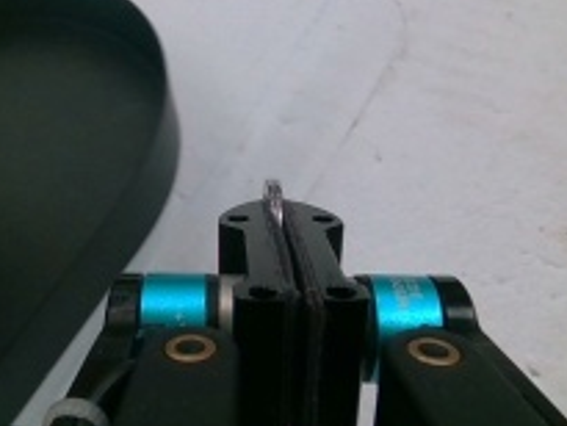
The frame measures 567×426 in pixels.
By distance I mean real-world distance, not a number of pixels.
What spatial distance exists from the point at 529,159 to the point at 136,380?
0.186 m

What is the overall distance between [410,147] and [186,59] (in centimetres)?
9.5

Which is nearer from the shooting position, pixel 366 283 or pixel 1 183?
pixel 366 283

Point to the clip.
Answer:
(275,192)

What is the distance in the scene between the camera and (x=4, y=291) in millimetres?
191

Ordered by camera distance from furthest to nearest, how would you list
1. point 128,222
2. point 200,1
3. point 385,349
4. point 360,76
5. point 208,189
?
1. point 200,1
2. point 360,76
3. point 208,189
4. point 128,222
5. point 385,349

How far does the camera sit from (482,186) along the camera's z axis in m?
0.211

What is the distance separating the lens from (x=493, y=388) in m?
0.067

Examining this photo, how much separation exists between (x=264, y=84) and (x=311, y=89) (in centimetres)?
1.8

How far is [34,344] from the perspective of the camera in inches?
6.29

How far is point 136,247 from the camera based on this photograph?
0.642 ft

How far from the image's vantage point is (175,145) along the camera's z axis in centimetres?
20.7

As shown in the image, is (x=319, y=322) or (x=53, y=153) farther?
(x=53, y=153)

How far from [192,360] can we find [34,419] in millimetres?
128

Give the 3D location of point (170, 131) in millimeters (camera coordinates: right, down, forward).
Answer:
(-39, -27, 200)

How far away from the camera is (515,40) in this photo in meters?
0.243

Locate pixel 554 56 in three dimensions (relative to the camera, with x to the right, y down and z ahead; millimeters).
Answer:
(101, -59, 239)

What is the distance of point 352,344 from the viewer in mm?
82
